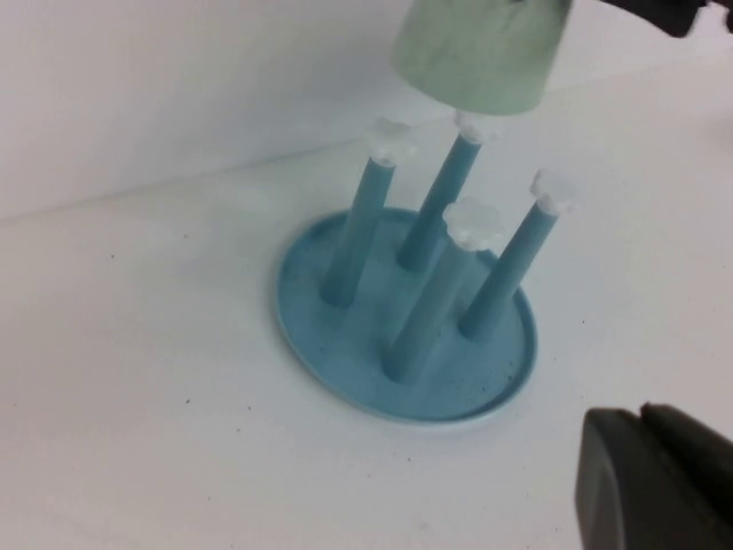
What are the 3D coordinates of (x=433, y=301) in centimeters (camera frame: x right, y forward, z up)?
(3.7, 39.6, -1.2)

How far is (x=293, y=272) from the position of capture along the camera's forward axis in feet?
1.602

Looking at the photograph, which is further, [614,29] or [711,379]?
[614,29]

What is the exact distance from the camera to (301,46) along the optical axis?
1.613 ft

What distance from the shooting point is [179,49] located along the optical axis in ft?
1.425

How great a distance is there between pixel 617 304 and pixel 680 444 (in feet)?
1.571

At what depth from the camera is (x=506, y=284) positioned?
0.441m

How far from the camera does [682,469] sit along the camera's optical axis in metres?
0.092

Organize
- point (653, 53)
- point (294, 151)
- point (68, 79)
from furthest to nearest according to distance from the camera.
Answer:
point (653, 53), point (294, 151), point (68, 79)

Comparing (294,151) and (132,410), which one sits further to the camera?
(294,151)

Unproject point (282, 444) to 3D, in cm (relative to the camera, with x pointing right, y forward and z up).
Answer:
(-5.1, 41.3, -9.6)

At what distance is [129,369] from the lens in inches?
16.89

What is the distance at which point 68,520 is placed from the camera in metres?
0.362

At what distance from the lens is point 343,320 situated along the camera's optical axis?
0.470 meters

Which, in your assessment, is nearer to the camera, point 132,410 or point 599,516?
point 599,516

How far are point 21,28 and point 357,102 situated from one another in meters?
0.269

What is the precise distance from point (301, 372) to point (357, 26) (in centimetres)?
25.5

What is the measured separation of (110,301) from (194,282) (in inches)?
2.20

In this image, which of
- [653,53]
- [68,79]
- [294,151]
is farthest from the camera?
[653,53]

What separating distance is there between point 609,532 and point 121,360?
38.3cm

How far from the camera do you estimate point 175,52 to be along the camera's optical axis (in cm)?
43.5

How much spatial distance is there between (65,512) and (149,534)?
1.75 inches

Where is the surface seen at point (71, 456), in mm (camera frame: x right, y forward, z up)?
(-163, 385, -96)
